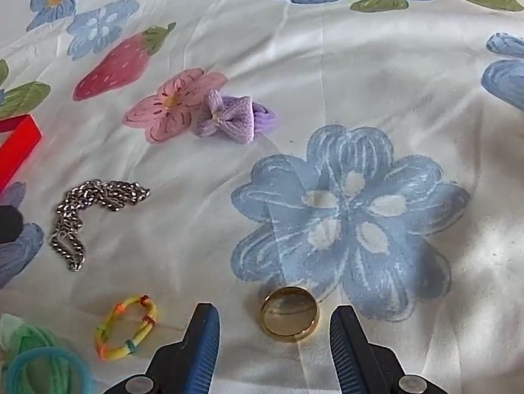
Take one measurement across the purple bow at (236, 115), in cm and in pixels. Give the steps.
True span ~ 2.3 cm
Opposite edges: (232, 137), (241, 97)
Span in the image = sqrt((241 - 232)**2 + (137 - 97)**2) = 41 px
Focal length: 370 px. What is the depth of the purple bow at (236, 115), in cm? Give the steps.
Distance from the camera = focal length * true span / span in the image = 370 * 2.3 / 41 = 20.8 cm
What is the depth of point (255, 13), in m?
0.307
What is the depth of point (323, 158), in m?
0.189
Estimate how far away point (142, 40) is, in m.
0.342
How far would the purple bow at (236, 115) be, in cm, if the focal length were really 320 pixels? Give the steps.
Distance from the camera = focal length * true span / span in the image = 320 * 2.3 / 41 = 18.0 cm
